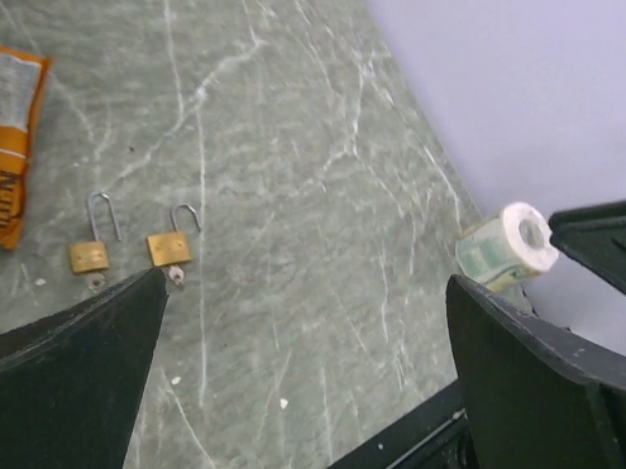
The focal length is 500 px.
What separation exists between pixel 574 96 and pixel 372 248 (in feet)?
1.120

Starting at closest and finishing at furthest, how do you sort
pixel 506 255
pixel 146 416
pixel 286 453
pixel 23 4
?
pixel 146 416 < pixel 286 453 < pixel 23 4 < pixel 506 255

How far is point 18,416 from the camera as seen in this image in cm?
8.1

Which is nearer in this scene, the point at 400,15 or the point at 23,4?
the point at 23,4

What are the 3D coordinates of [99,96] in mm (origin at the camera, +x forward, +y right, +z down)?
(522, -225, -145)

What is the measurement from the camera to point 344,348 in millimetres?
543

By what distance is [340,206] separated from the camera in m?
0.623

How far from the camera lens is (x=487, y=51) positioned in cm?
72.6

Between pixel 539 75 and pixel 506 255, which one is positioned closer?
pixel 506 255

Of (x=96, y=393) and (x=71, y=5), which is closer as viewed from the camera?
(x=96, y=393)

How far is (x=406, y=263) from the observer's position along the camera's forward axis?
2.097 feet

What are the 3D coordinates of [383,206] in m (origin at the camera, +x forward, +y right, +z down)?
(0.661, 0.095, -0.037)

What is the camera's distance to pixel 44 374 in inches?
3.47

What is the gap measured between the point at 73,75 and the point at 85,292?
0.237 metres

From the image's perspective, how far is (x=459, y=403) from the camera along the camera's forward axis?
0.594 metres

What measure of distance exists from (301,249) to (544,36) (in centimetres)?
44.4

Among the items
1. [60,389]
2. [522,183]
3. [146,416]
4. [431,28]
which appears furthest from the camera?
[431,28]

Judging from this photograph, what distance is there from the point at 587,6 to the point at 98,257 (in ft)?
2.095

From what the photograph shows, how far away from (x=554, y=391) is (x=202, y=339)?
0.424m

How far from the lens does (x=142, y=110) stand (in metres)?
0.541

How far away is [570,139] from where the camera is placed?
2.176ft

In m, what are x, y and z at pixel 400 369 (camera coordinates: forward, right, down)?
(0.567, 0.100, 0.155)

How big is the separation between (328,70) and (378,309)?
360 mm
